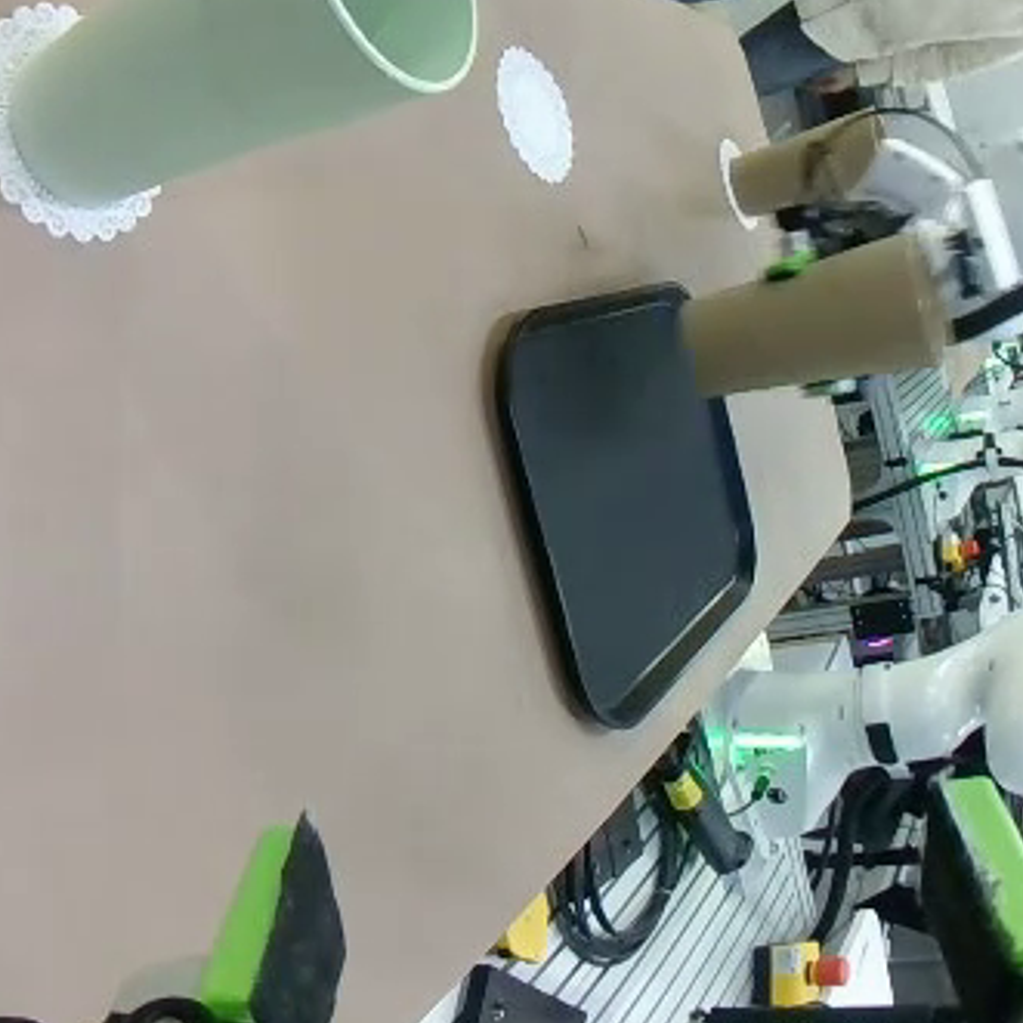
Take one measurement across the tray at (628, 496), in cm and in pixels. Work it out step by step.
True size ≈ 26.5 cm
Opposite edges: (582, 301), (676, 676)
Size in pixels = √((676 − 582)² + (676 − 301)²) = 387 px
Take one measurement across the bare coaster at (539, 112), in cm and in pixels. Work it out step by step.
True size ≈ 9.8 cm
Opposite edges: (510, 48), (560, 181)
Size in pixels = √((560 − 510)² + (181 − 48)²) = 142 px
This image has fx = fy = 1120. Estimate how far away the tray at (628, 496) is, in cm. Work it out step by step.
Depth = focal length × true size / size in pixels = 1120 × 26.5 / 387 = 76.7 cm
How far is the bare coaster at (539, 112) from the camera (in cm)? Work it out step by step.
Depth = focal length × true size / size in pixels = 1120 × 9.8 / 142 = 77.3 cm
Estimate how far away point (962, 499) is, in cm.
289.9
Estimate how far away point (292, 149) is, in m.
0.508
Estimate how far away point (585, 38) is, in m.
0.848
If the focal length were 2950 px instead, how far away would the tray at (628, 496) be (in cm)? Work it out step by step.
Depth = focal length × true size / size in pixels = 2950 × 26.5 / 387 = 202.0 cm
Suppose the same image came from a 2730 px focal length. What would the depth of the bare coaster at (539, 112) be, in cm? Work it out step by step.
Depth = focal length × true size / size in pixels = 2730 × 9.8 / 142 = 188.4 cm
